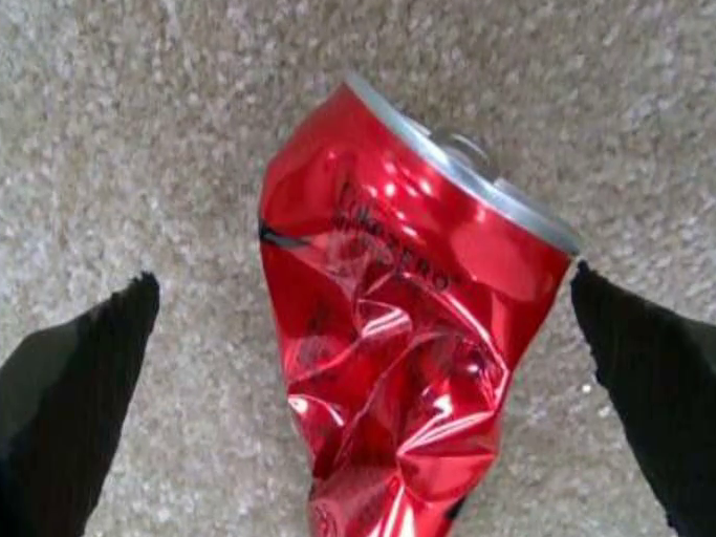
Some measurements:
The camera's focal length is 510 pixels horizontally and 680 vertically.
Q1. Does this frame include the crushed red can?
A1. yes

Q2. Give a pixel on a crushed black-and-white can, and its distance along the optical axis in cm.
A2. The camera can't see the crushed black-and-white can from here.

